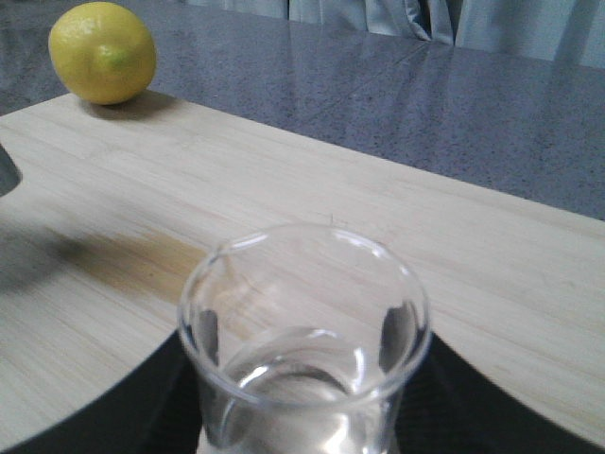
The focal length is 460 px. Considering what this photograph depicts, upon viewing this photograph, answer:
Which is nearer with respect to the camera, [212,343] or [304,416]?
[304,416]

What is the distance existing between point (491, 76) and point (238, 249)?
1.362ft

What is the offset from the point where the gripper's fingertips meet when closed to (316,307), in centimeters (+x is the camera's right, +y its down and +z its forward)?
(0.2, -0.8, 0.5)

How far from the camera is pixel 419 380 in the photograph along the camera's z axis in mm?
91

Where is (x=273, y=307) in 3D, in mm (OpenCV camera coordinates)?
(-8, 24, 121)

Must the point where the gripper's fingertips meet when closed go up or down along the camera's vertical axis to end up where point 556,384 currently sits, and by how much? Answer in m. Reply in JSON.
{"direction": "down", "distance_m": 0.020}

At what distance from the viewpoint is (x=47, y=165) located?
10.20 inches

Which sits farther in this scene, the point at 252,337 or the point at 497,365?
the point at 497,365

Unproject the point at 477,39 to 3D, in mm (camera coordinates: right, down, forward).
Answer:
(191, -197, 519)

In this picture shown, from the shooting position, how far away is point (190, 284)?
0.101 m

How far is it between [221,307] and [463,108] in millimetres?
328

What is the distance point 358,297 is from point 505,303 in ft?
0.277

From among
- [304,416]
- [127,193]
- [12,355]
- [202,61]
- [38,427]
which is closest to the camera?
[304,416]

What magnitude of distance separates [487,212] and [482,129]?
14.6cm

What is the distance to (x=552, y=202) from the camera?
0.865 feet

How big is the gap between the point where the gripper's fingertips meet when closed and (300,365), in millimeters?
15

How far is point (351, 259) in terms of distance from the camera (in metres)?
0.113

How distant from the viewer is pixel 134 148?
278mm

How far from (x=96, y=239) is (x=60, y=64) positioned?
0.149 meters

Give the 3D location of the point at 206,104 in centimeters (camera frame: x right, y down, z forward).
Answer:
(-8.2, -9.3, 38.5)

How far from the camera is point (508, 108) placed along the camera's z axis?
38.2cm

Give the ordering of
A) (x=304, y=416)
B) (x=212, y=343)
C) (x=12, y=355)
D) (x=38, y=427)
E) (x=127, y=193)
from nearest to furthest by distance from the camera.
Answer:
(x=304, y=416) < (x=212, y=343) < (x=38, y=427) < (x=12, y=355) < (x=127, y=193)

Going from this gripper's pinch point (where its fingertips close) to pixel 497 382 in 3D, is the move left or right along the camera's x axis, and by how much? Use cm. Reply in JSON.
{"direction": "right", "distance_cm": 5.9}

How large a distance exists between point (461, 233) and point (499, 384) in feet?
0.259

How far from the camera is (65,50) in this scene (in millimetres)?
286

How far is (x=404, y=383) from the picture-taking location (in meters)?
0.089
